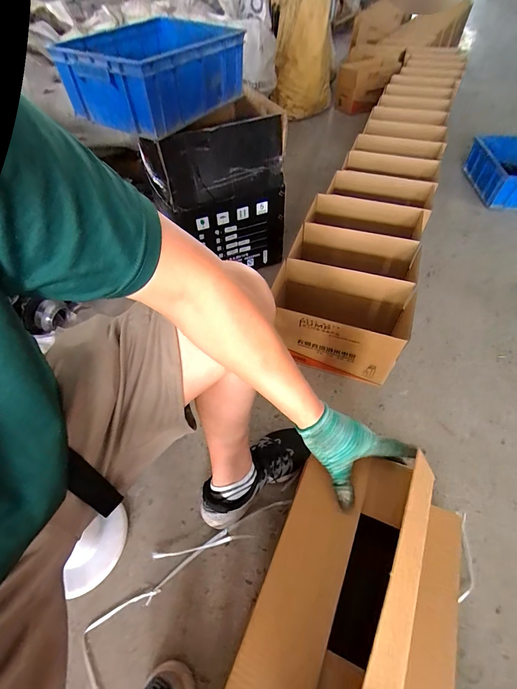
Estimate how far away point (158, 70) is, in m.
0.73
